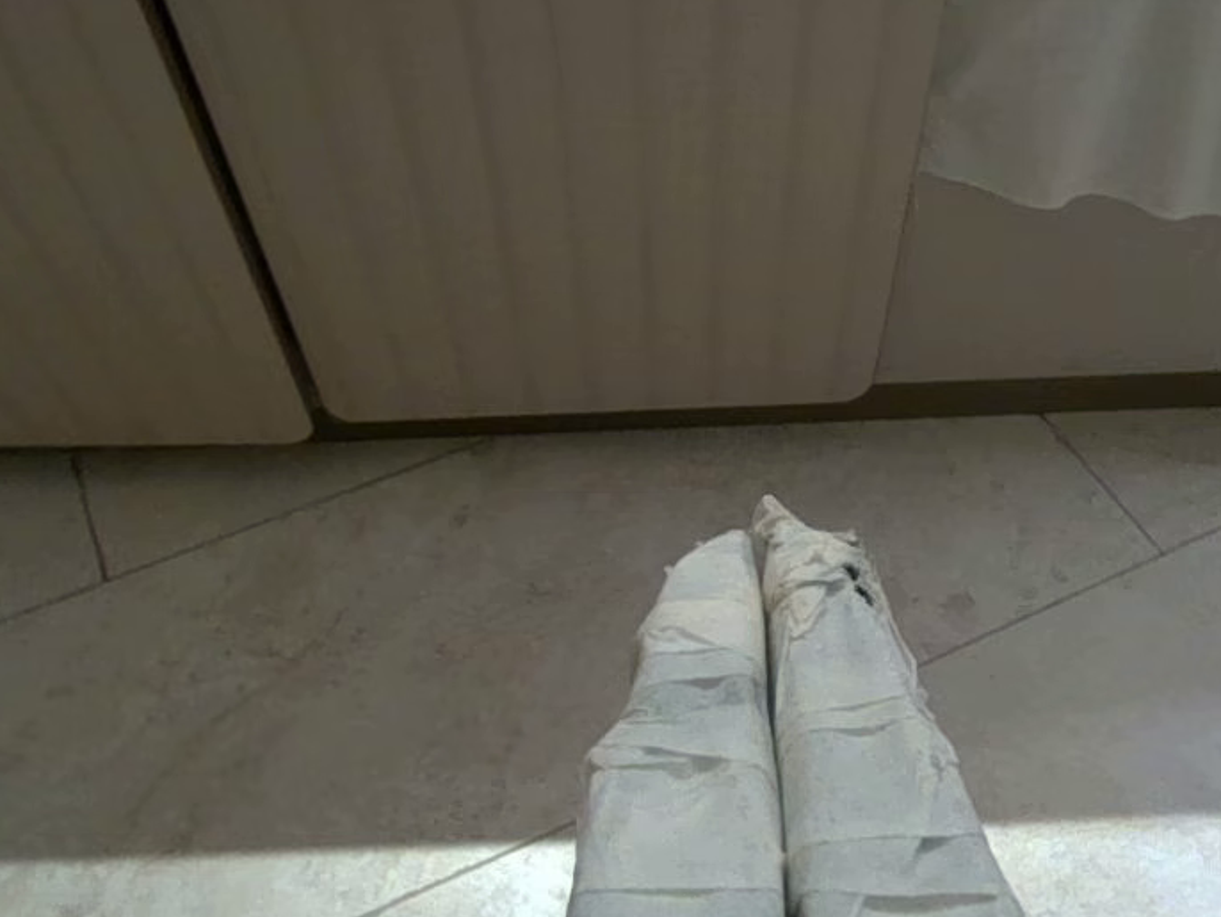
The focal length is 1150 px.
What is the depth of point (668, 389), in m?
0.878
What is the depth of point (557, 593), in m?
0.867
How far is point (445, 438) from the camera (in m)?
0.948
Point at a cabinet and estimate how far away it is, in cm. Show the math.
Position in the image: (593, 193)
Endpoints: (244, 200), (906, 200)
Span in the image = 906 − 244 = 662 px
Physical span ≈ 41.8 cm
Distance = focal length × physical span ÷ span in the image = 1150 × 41.8 ÷ 662 = 72.6 cm
